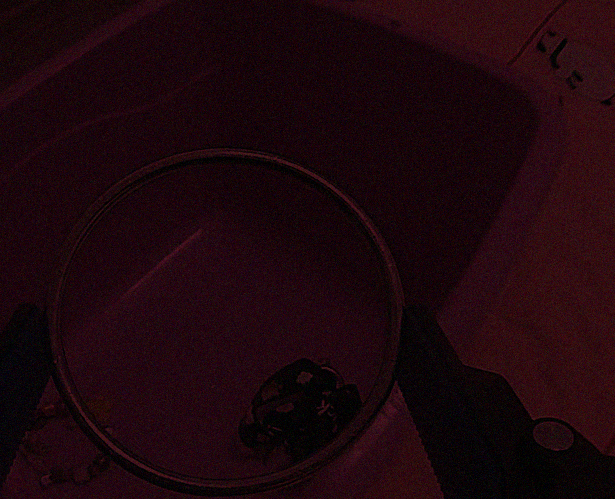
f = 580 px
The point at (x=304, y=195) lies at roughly 0.435 m from the camera.
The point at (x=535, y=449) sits 0.077 m from the camera.
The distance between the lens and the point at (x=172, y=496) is 0.330 m.
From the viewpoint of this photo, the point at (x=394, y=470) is 0.342 m away.
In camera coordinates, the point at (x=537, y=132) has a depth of 0.251 m.
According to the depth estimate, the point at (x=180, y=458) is 0.343 m from the camera.
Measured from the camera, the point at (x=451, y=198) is 0.343 m away.
